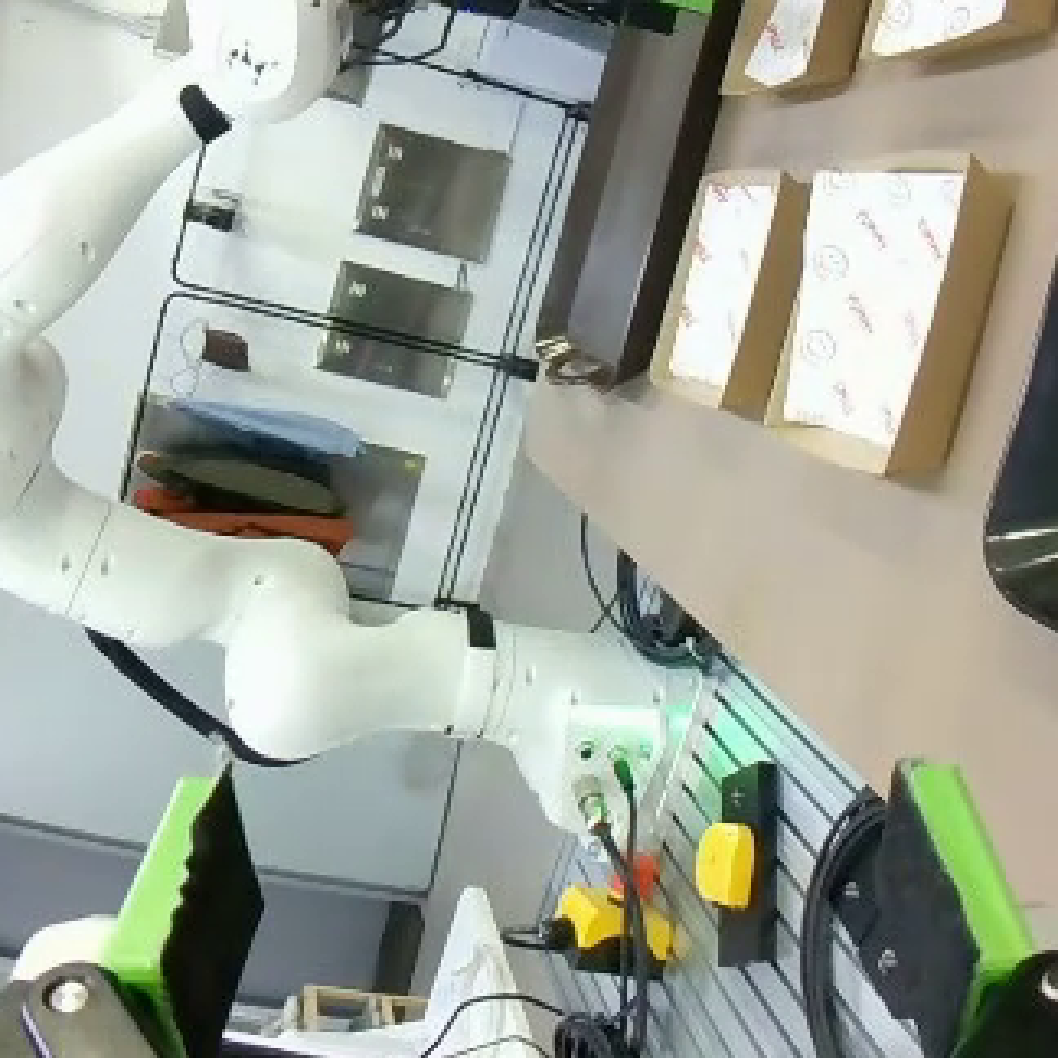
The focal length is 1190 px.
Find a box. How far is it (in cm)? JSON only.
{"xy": [902, 233], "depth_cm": 53.1}
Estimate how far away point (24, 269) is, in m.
0.687
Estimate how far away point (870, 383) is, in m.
0.551
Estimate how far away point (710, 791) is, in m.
0.925
